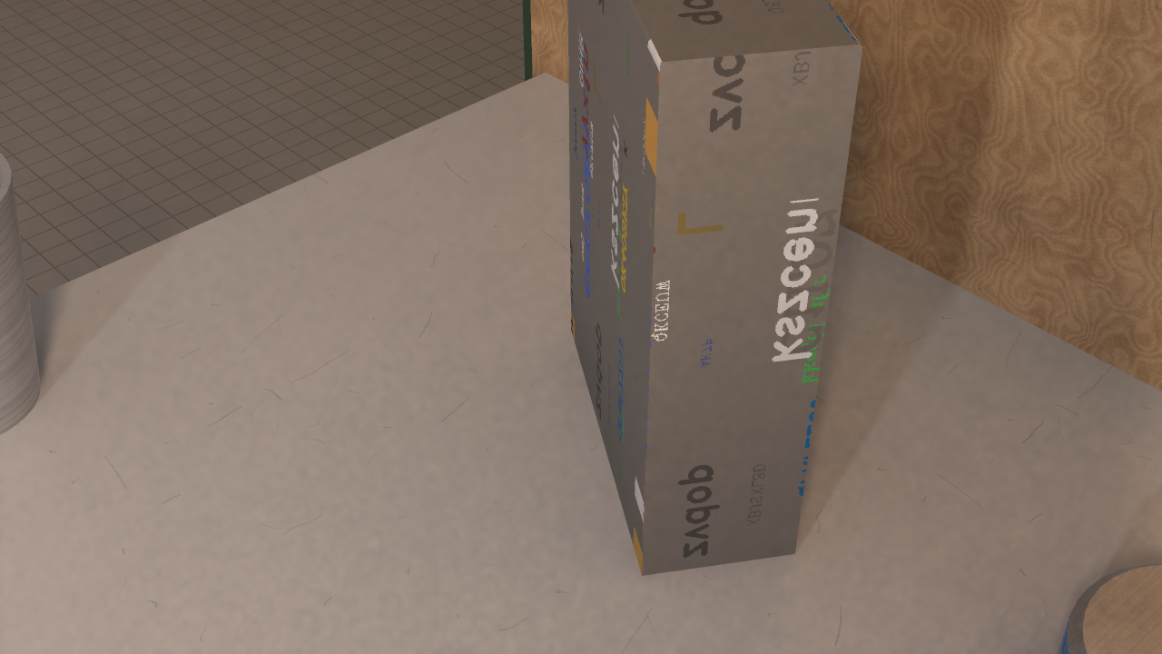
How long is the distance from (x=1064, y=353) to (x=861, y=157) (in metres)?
0.134

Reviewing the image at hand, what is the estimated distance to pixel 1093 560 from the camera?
20.88 inches

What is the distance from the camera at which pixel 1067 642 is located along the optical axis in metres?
0.462

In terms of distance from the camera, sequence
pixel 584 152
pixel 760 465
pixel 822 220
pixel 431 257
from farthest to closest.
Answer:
pixel 431 257
pixel 584 152
pixel 760 465
pixel 822 220

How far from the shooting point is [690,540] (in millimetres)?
517

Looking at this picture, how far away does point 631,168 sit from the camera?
17.81 inches

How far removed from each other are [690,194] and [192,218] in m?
2.025

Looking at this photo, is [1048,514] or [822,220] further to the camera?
[1048,514]

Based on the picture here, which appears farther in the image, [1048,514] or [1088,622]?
[1048,514]

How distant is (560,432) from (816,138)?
21.2 centimetres

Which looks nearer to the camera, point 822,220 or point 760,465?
point 822,220

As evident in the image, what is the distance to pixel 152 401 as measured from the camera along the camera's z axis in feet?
1.982

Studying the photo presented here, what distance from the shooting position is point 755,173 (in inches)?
16.60

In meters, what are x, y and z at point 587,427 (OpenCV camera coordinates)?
(0.003, 0.042, 0.590)

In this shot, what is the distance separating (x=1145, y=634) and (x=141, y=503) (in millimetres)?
373

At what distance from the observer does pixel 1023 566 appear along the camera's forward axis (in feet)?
1.733

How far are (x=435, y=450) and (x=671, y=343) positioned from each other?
0.158 metres

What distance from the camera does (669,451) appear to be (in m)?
0.487

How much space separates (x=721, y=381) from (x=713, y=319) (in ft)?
0.089

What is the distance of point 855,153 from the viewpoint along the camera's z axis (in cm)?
68.0

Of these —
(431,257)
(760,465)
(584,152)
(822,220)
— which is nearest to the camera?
(822,220)

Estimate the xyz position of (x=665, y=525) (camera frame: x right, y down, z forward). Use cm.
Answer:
(3.1, 7.2, 51.0)

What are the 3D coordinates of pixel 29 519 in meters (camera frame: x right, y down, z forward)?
(-0.216, 0.075, 0.549)
